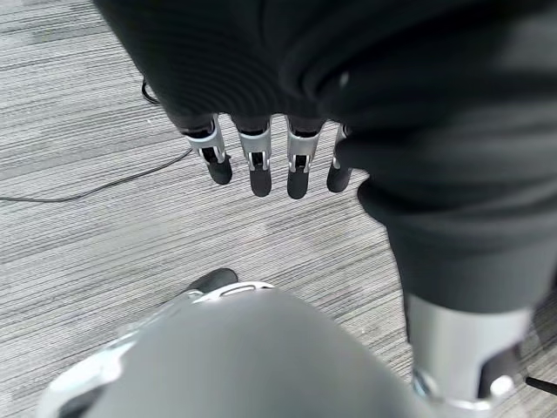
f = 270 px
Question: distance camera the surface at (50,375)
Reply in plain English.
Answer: The z-distance from the camera to the surface at (50,375) is 50.5 cm.

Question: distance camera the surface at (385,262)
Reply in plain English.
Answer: The z-distance from the camera to the surface at (385,262) is 66.4 cm.

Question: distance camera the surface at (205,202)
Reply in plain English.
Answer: The z-distance from the camera to the surface at (205,202) is 61.0 cm.

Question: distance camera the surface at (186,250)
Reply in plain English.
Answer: The z-distance from the camera to the surface at (186,250) is 58.5 cm.

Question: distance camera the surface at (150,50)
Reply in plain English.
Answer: The z-distance from the camera to the surface at (150,50) is 6.3 cm.

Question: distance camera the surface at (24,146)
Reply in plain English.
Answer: The z-distance from the camera to the surface at (24,146) is 56.6 cm.

